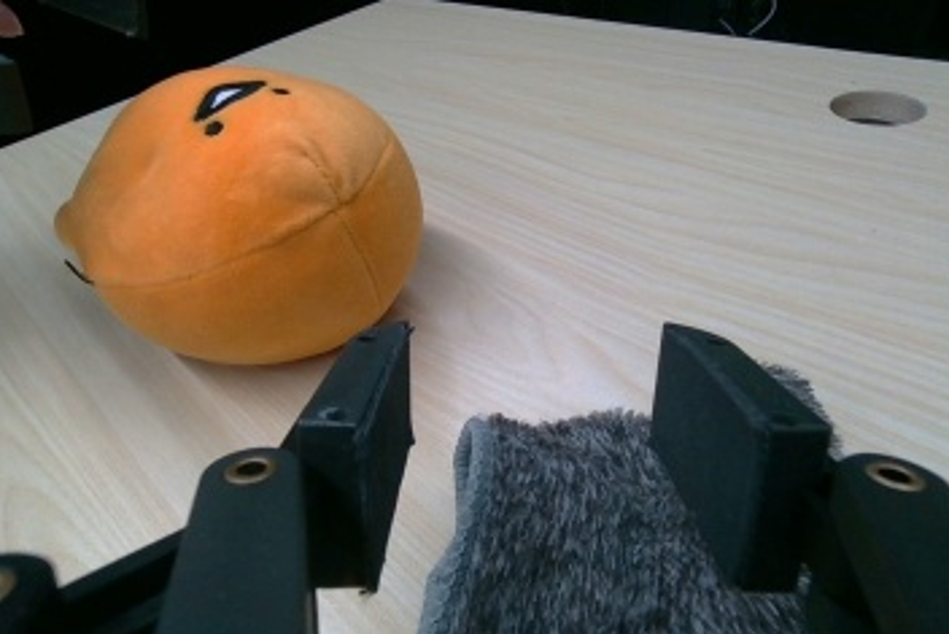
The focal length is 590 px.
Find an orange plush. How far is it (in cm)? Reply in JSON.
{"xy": [241, 211], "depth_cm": 18.3}
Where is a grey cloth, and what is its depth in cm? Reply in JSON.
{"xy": [575, 567], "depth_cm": 13.9}
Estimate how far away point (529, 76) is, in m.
0.45
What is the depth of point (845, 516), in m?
0.06
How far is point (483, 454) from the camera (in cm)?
14.5
